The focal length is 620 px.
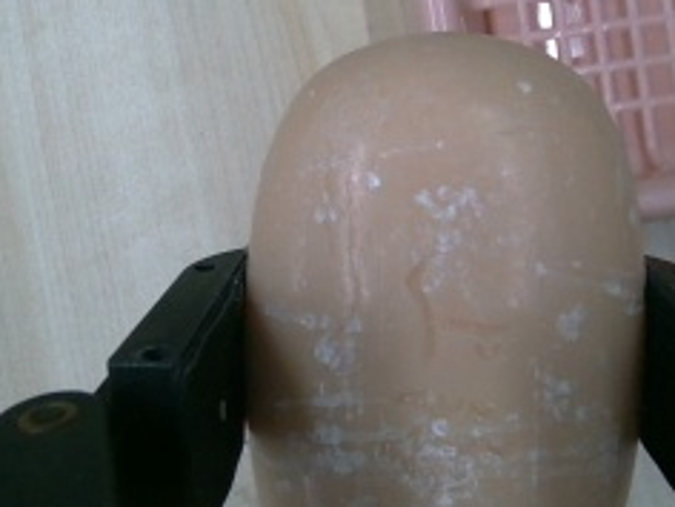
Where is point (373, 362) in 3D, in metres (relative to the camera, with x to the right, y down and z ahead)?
(0.004, 0.012, 0.068)

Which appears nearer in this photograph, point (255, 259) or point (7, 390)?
point (255, 259)

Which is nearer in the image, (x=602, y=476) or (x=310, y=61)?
(x=602, y=476)

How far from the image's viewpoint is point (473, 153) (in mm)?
67

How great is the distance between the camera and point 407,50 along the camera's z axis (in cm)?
7.5

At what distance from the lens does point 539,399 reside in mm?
67

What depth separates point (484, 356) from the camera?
0.07 meters

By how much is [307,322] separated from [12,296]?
0.429ft

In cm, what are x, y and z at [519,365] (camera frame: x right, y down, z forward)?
(2.0, 1.2, 6.6)

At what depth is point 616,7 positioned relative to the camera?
144 mm

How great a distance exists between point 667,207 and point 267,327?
0.10 metres

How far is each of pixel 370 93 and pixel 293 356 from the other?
3.2 centimetres

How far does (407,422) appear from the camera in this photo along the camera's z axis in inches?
2.64

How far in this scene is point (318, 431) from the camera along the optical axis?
72mm

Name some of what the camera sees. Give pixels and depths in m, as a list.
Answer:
- soap (444, 319): 0.066 m

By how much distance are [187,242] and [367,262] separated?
109 mm

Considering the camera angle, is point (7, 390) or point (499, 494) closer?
point (499, 494)

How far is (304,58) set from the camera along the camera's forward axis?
166mm
